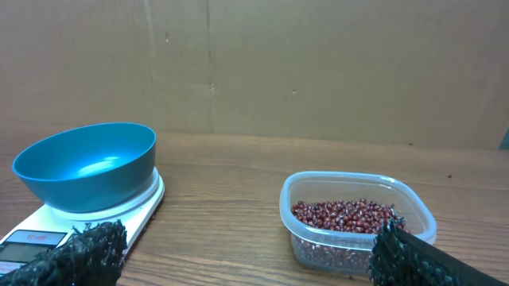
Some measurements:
Is the fingertip distance to the blue bowl at <85, 168> shorter than 20 centimetres?
Answer:
No.
Where is the white scale at <43, 231> left-right relative to the gripper fingers, and how far? Tell me briefly.
Answer:
From here, 25.9 centimetres to the left.
If the end effector travels 40 centimetres straight along where it's pointed, does it stop short of the white scale at <43, 231>?
Answer:
No.
